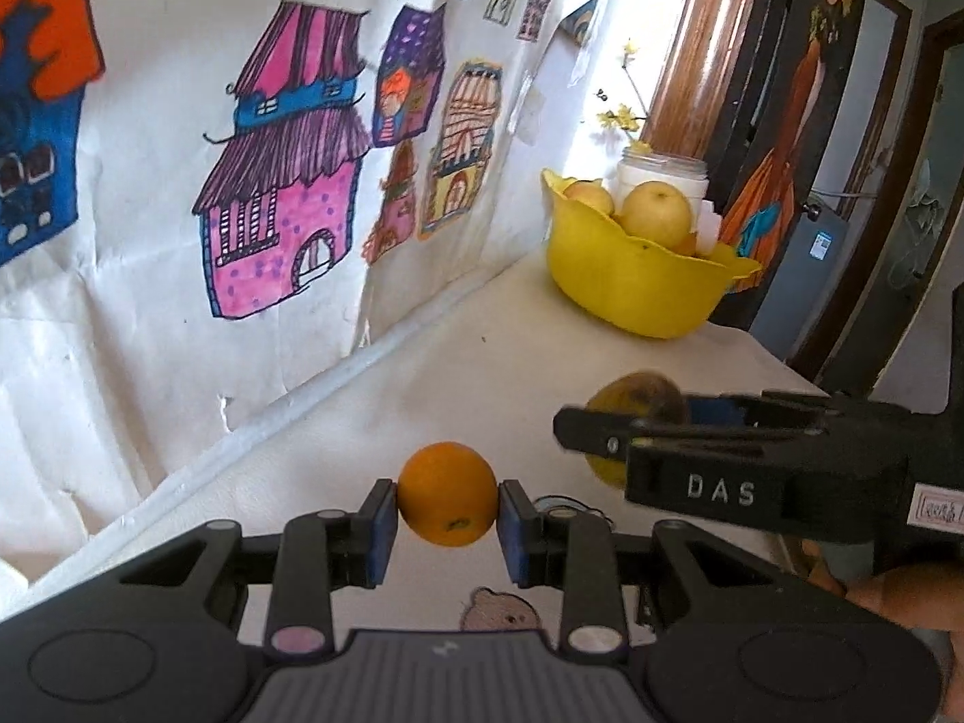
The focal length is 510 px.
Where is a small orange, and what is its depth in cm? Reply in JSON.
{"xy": [447, 489], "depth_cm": 14.2}
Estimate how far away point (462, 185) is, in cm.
29.0
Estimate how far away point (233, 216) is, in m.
0.147
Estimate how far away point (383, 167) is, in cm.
20.0
